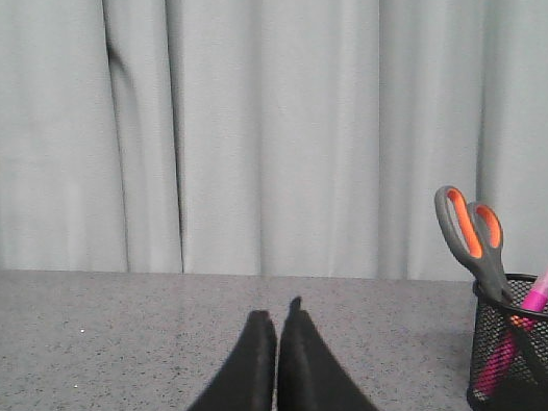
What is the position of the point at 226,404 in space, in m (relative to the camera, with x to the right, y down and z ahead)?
(-0.007, 0.029, 0.075)

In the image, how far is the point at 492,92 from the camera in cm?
67.9

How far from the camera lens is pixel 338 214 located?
672mm

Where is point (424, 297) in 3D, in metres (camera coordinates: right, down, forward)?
(0.188, 0.114, 0.643)

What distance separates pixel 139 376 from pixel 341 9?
1.505 ft

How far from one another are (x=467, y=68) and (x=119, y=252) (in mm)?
507

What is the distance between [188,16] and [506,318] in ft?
1.548

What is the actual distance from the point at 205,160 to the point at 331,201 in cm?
17.3

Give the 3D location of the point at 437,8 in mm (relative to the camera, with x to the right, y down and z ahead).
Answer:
(196, -236, 617)

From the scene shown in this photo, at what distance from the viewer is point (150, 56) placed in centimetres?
62.1

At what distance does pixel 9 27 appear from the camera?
626mm

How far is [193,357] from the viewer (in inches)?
18.74

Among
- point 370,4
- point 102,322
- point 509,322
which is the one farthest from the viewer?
point 370,4

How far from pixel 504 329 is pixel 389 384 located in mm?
114

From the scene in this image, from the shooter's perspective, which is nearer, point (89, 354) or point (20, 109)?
point (89, 354)

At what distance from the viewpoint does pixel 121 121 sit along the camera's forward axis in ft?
2.146

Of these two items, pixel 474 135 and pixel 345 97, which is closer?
pixel 345 97

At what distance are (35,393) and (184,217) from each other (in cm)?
30.2

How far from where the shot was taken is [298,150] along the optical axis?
0.688 meters

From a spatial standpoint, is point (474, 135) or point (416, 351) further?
point (474, 135)

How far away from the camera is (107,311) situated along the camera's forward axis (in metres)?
0.569

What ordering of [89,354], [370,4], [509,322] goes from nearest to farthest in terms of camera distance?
[509,322], [89,354], [370,4]

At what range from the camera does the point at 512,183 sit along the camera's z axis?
681 millimetres
